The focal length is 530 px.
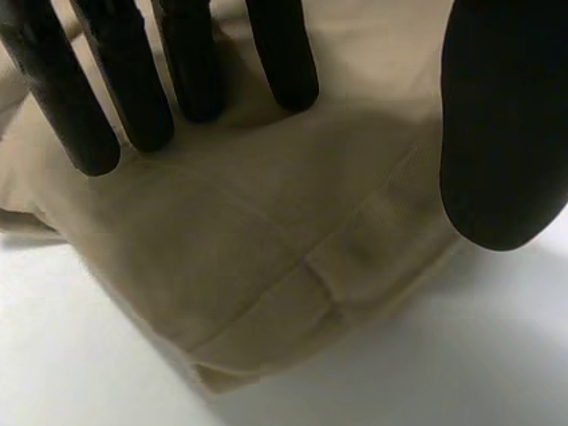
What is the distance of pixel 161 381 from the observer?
0.170 m

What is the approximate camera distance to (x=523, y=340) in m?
0.155

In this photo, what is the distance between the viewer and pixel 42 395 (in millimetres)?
176

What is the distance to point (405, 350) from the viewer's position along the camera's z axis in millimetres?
160

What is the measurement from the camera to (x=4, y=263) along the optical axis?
0.217 m

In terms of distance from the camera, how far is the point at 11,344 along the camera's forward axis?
7.56 inches

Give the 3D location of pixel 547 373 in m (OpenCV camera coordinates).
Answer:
(0.073, 0.045, 0.149)

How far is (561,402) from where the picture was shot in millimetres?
144

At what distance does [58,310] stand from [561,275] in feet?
0.573

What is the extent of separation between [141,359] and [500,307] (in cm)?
11.7

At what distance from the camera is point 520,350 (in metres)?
0.154

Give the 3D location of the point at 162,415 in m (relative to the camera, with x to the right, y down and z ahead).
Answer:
(-0.038, 0.064, 0.164)

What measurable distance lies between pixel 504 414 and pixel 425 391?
0.069 ft

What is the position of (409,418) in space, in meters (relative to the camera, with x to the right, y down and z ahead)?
(0.035, 0.058, 0.149)

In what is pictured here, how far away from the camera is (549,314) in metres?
0.158

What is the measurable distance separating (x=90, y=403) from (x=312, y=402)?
0.075m
